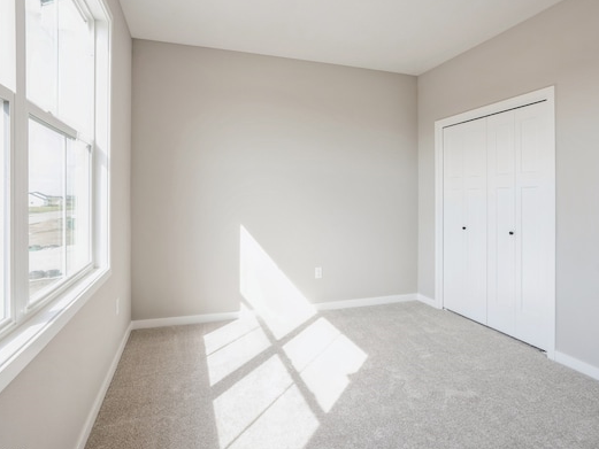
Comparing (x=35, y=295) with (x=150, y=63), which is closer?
(x=35, y=295)

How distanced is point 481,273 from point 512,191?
854mm

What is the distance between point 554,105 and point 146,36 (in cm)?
343

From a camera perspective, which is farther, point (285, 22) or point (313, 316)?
point (313, 316)

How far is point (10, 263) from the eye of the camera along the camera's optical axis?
1.13m

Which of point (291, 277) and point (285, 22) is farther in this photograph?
point (291, 277)

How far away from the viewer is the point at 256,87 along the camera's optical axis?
3.48 m

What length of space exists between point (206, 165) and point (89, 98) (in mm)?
1303

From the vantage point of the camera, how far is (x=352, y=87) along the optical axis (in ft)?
12.5

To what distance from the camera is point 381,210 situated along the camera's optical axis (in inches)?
157

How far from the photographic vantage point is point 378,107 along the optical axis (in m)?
3.93

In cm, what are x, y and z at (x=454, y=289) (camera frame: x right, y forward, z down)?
(165, 369, 69)

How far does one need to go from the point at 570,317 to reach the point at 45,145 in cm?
342

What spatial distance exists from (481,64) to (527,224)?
1558 mm

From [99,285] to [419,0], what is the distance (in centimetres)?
293

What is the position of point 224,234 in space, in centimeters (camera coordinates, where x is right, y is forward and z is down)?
(-74, 343, 10)

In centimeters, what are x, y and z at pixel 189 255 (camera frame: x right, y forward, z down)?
(-107, 334, 30)

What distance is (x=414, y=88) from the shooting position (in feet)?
13.4

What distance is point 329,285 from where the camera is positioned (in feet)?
12.5

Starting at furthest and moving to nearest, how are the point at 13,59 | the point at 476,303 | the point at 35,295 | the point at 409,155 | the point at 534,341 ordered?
the point at 409,155, the point at 476,303, the point at 534,341, the point at 35,295, the point at 13,59

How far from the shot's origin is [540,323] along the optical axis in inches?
110

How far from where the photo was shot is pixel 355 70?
3.82 meters

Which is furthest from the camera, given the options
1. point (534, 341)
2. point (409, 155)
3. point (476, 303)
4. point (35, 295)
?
point (409, 155)
